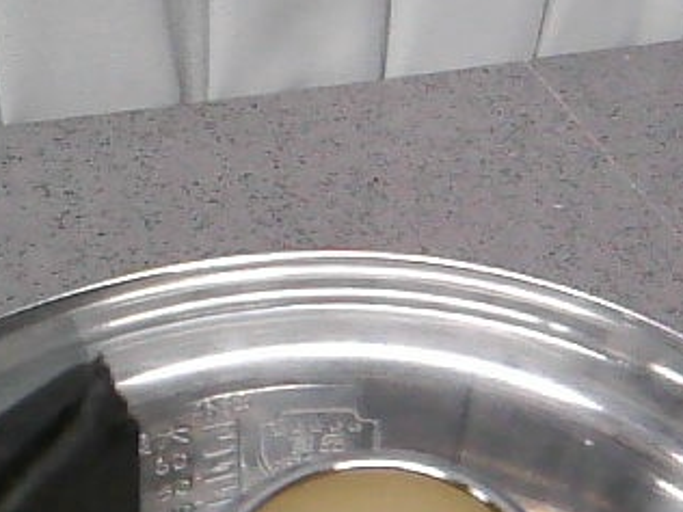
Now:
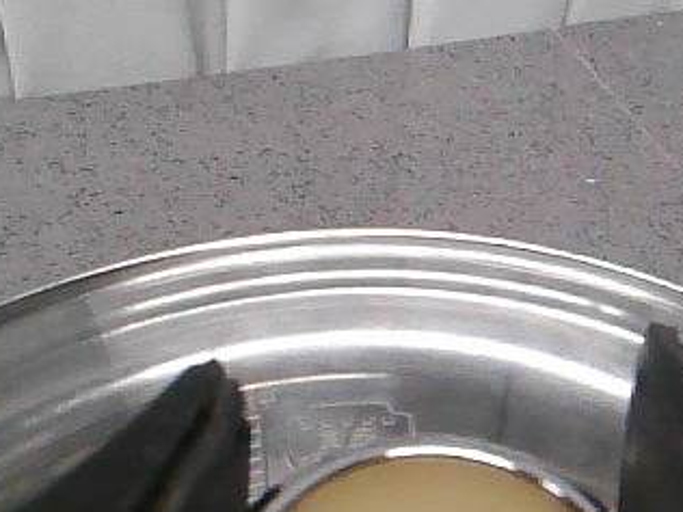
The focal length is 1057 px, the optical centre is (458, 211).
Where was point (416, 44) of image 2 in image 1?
[392, 74]
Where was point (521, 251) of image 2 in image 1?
[480, 274]
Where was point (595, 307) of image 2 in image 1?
[549, 326]
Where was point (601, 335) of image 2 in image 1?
[555, 351]
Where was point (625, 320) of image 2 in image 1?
[577, 338]
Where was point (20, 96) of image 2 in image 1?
[7, 122]
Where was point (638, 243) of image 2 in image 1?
[603, 266]
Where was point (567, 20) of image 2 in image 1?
[538, 53]
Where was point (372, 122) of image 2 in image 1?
[349, 148]
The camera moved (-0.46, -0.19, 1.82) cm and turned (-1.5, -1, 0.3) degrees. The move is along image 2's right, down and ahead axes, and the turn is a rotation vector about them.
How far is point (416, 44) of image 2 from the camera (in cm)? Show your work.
Same point in image 1: (392, 74)
Lens distortion: small
With the camera's turn undone = (392, 74) rotated by (1.5, 1, -0.3) degrees = (409, 46)
Parallax in x = 409 - 416 = -7 px, too small to triangulate
Depth ≈ 55.2 cm
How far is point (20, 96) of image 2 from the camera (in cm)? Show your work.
Same point in image 1: (7, 122)
Lens distortion: small
With the camera's turn undone = (7, 122) rotated by (1.5, 1, -0.3) degrees = (27, 97)
Parallax in x = 27 - 20 = 7 px, too small to triangulate
Depth ≈ 47.7 cm
